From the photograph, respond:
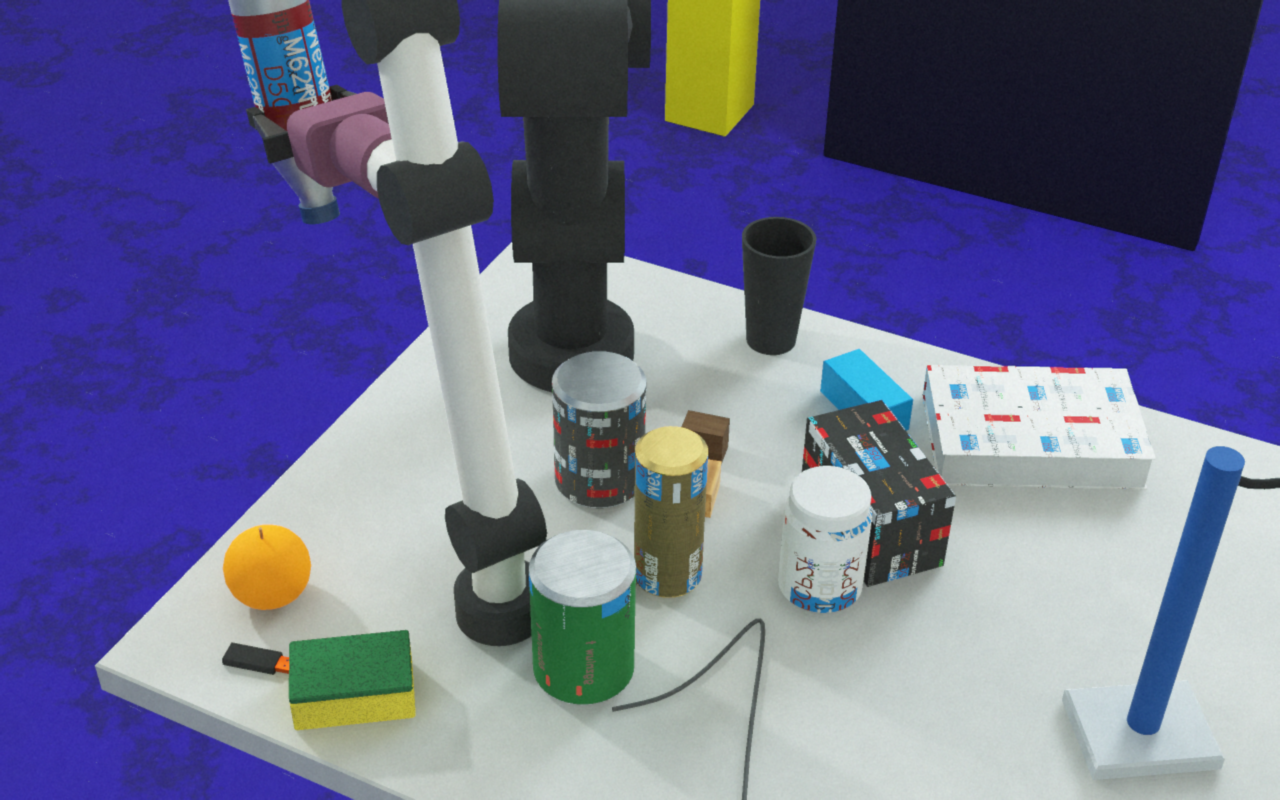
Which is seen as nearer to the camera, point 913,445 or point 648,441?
point 648,441

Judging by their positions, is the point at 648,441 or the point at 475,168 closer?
the point at 475,168

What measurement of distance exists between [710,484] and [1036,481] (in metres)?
0.273

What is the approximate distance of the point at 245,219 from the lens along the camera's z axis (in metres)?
3.018

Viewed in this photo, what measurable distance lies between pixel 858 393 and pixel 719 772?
39.6 centimetres

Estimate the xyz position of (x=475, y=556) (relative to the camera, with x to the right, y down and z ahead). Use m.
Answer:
(-0.116, 0.110, 1.187)

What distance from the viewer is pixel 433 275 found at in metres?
1.106

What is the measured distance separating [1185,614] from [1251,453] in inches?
15.06

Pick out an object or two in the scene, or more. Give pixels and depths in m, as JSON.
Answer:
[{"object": "jar", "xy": [825, 539], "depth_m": 1.226}, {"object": "sponge", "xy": [351, 680], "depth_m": 1.178}]

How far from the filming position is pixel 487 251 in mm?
2950

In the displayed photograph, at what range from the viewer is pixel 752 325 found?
59.59 inches

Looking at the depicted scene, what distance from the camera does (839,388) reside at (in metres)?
1.454

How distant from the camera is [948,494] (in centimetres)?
127.4

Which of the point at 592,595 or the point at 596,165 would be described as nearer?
the point at 592,595

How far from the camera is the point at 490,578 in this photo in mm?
1222

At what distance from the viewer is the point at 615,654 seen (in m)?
1.182

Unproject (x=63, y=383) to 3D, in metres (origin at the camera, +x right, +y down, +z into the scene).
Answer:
(-0.907, -0.026, 2.654)

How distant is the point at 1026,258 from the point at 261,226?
135.2 centimetres
